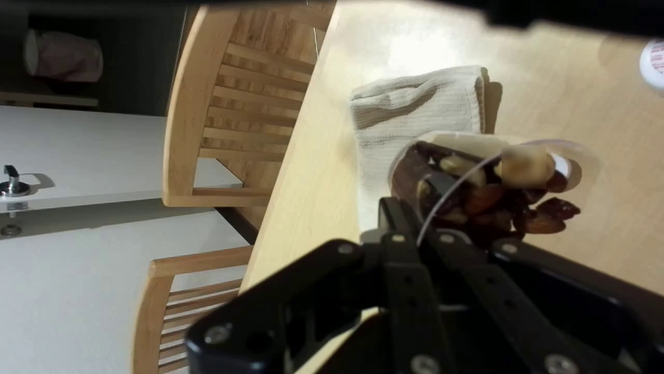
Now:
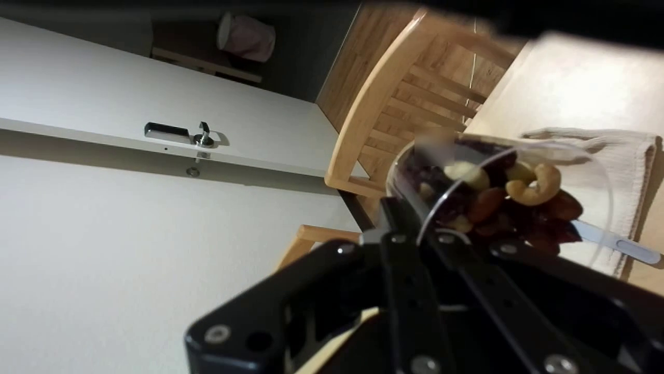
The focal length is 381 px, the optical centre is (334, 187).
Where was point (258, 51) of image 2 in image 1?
[83, 70]
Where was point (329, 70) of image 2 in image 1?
[172, 78]
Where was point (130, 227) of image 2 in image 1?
out of view
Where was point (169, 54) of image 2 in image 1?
out of view
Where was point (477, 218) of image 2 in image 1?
moved
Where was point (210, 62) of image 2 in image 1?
[22, 93]
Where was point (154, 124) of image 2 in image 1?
out of view
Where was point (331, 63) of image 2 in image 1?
[172, 70]
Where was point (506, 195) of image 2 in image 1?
moved
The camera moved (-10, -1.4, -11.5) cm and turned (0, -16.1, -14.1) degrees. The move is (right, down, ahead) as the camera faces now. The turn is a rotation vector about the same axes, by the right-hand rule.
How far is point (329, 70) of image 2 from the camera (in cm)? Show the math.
In image 1: (172, 78)
Lens distortion: small
Without the rotation = (172, 78) rotated by (0, 16.1, 14.1) degrees = (315, 64)
Disparity in x = 315 - 329 = -14 px
Pixels from centre = 315 - 334 = -19 px
Depth = (focal length × move right - pixels from centre × move ahead) / disparity = (381 × (-10) - (-19) × (-11.5)) / (-14) = (-3810 - 218.5) / (-14) = -4028.5 / (-14) = 287.8 cm
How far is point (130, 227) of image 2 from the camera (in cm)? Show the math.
In image 1: out of view, so can't triangulate
Depth by eye ≈ 138.3 cm
